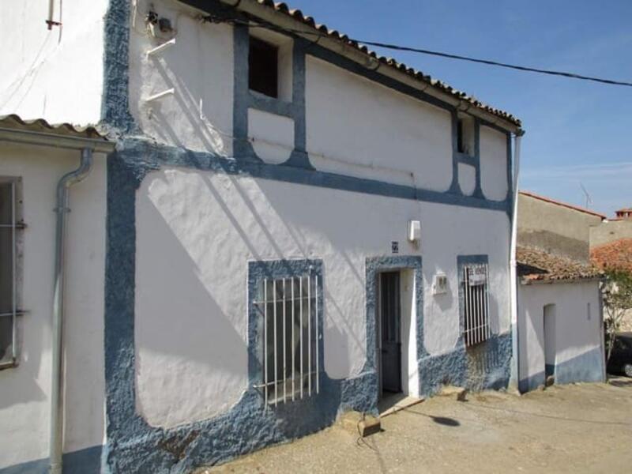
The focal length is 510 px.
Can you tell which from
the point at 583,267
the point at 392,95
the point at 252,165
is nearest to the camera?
the point at 252,165

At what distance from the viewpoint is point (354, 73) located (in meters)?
7.15

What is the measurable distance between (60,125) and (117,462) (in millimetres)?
2883

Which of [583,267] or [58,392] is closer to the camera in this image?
[58,392]

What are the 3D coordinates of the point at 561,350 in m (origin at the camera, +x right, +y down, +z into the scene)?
(6.06, 2.80, 12.58)

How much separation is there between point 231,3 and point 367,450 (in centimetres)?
533

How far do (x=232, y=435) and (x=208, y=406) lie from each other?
47 centimetres

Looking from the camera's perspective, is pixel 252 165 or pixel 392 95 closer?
pixel 252 165

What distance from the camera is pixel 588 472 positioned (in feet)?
20.0

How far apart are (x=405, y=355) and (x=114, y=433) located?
16.4ft

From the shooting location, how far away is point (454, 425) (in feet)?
24.3

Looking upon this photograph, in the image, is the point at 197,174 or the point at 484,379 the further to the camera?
the point at 484,379

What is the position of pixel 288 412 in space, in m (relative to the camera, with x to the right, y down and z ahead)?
(-0.32, 2.07, 6.00)

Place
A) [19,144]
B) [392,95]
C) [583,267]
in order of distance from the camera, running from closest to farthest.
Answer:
[19,144], [392,95], [583,267]

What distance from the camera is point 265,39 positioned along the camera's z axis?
20.4ft

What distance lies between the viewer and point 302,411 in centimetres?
616

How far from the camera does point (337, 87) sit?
6961 mm

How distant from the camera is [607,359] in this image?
53.6ft

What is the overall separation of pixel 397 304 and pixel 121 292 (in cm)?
495

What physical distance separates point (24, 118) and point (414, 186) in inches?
217

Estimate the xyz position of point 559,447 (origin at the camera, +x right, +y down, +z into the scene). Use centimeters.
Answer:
(333, 288, 696)

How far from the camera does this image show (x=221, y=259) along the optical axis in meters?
5.36

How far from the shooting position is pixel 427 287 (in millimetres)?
8445
